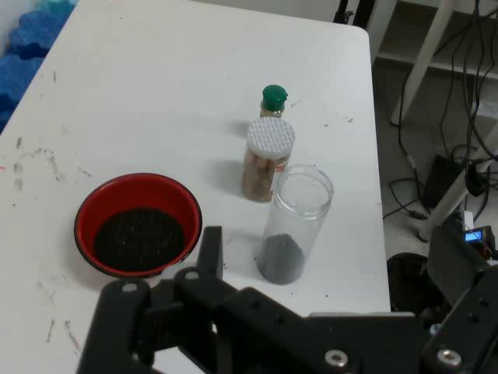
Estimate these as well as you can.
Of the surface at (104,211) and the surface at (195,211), the surface at (104,211) is lower.
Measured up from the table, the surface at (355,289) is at 0.00 m.
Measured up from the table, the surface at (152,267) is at 0.04 m.
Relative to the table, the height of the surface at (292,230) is 0.13 m.
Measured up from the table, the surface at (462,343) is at 0.48 m.
